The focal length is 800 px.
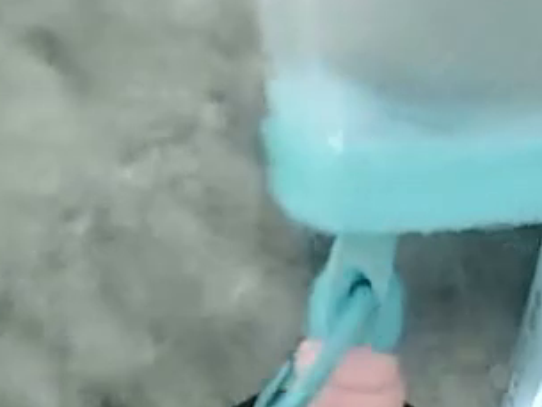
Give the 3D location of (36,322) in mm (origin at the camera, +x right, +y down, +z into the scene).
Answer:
(-38, 20, 136)

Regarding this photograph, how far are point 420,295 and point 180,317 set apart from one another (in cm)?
3.9

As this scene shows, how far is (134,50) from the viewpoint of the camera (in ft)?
0.38

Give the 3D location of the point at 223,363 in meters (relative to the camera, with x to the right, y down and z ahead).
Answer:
(-0.008, 0.026, 0.133)

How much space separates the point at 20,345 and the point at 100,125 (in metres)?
0.04

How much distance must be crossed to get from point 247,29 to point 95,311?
0.171ft

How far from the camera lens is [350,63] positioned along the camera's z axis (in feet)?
0.37

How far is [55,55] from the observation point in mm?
119

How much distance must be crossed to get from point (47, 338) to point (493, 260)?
2.90 inches

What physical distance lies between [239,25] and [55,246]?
45mm

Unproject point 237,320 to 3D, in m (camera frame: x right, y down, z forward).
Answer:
(-0.005, 0.019, 0.130)

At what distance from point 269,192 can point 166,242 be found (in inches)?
0.72

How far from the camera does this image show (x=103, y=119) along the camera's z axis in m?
0.12

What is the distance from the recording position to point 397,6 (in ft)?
0.36

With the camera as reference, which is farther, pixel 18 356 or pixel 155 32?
pixel 18 356

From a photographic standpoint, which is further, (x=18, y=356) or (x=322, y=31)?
(x=18, y=356)

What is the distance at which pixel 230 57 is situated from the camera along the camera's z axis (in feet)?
0.38

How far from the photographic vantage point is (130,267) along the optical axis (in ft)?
0.42

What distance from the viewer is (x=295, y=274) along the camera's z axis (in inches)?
4.95

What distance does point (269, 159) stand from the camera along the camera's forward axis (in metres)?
0.12
